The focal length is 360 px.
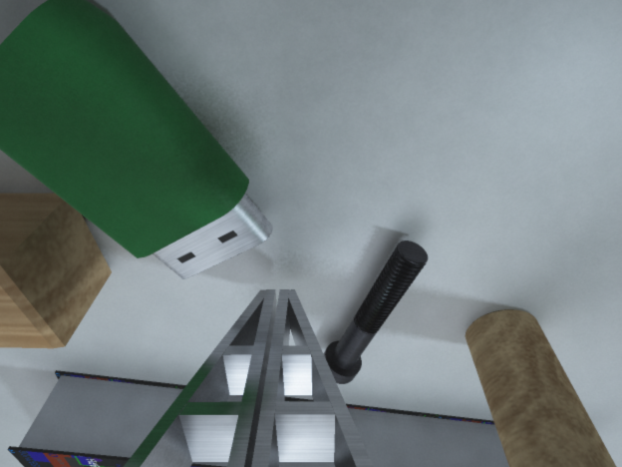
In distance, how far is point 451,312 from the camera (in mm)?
109

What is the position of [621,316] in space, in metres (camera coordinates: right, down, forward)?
(0.093, 0.025, 0.107)

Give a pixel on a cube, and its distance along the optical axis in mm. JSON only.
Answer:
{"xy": [42, 270], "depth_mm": 75}

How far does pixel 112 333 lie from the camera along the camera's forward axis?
0.121m

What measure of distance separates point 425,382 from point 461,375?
13mm

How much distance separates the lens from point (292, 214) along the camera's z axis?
0.284 ft

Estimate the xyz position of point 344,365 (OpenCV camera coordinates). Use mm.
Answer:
(10, 41, 111)

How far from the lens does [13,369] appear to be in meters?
0.139

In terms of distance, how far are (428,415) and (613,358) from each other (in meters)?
0.070

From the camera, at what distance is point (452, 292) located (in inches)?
4.05

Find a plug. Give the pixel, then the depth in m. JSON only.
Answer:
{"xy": [119, 140], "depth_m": 0.062}

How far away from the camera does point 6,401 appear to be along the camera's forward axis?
0.157 metres

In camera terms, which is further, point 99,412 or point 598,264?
point 99,412

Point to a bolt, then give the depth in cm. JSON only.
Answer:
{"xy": [375, 310], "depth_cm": 9.4}

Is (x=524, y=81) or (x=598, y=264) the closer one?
(x=524, y=81)

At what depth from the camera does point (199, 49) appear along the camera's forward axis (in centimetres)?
6.4

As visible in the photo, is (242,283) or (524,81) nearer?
(524,81)

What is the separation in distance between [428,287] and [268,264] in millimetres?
45

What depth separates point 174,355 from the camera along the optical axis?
0.422 ft

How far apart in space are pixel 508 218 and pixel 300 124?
0.054 meters
